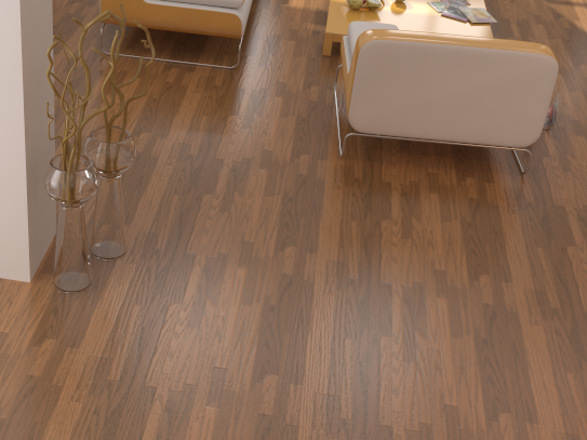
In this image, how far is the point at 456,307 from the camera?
385 centimetres

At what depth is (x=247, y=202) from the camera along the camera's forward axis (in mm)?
4306

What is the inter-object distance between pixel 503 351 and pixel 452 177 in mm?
1252

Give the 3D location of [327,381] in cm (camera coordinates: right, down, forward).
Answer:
(11, 56, 341)

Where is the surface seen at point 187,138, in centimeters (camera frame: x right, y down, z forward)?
(-53, -40, 473)

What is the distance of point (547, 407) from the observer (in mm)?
3441

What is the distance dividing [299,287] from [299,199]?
0.65 meters

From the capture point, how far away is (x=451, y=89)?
14.8 feet

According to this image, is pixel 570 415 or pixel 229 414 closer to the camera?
pixel 229 414

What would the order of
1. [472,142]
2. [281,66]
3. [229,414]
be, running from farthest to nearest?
1. [281,66]
2. [472,142]
3. [229,414]

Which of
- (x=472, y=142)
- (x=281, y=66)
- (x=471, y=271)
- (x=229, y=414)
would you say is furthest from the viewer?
(x=281, y=66)

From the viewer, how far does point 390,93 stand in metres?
4.51

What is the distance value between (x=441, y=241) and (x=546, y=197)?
72 cm

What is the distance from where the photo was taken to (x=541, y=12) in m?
6.78

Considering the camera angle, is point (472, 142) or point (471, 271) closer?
point (471, 271)

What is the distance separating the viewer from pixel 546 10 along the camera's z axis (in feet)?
22.4

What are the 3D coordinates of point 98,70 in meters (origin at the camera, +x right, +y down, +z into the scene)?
(-1.09, -0.84, 5.27)

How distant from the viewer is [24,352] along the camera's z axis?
332 centimetres

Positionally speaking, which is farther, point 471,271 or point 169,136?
point 169,136

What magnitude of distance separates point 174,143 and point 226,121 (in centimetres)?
37

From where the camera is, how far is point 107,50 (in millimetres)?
5513

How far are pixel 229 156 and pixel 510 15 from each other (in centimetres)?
291

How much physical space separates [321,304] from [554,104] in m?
2.35
